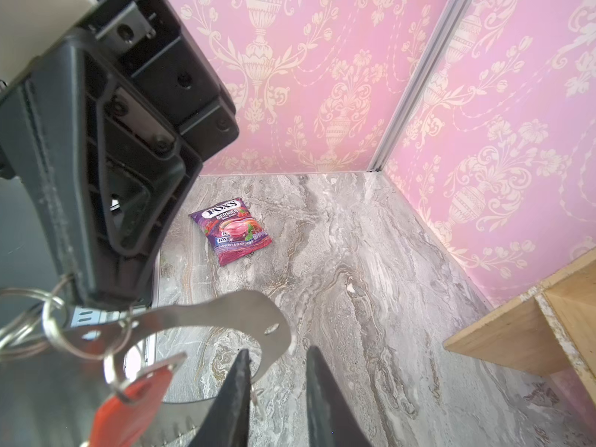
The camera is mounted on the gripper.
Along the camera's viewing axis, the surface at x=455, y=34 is 68 cm out.
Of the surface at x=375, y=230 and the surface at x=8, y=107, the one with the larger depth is the surface at x=375, y=230.
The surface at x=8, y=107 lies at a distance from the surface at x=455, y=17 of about 89 cm.
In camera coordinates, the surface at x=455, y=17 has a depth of 66 cm.
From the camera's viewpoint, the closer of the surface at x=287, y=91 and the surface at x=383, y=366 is the surface at x=383, y=366.
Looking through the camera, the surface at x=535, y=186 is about 56 cm away.
